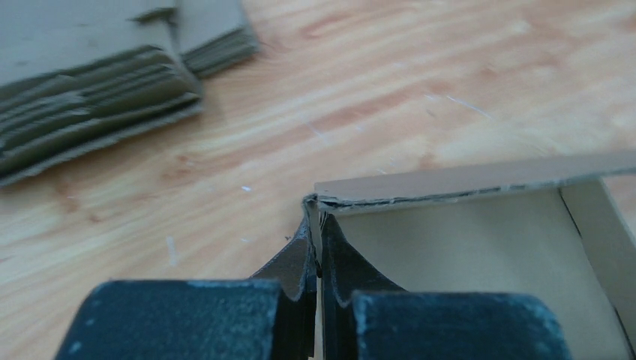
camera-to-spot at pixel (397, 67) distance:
11.4 inches
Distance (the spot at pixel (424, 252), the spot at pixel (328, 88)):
6.2 inches
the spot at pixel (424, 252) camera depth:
9.5 inches
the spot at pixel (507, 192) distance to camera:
10.1 inches
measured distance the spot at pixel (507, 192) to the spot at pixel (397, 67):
5.6 inches
